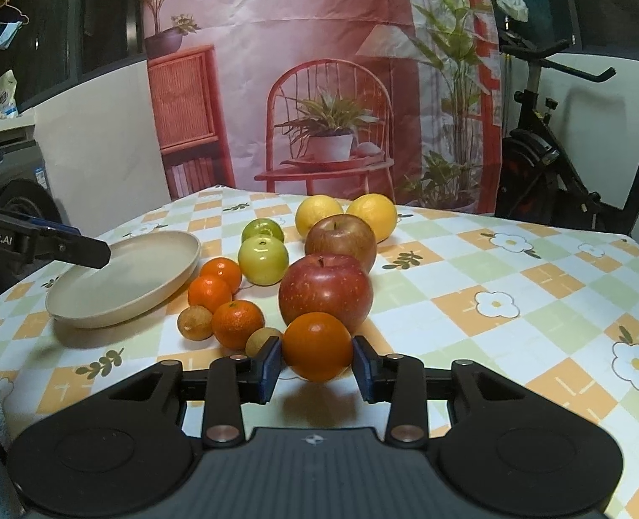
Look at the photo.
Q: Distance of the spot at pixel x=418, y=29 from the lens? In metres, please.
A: That's 0.830 metres.
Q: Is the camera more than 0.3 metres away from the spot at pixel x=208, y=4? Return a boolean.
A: True
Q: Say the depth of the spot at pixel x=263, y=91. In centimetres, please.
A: 83.3 centimetres, roughly.
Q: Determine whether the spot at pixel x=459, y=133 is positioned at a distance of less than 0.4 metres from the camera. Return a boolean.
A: False
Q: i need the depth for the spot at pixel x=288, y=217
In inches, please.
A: Looks like 18.3 inches.
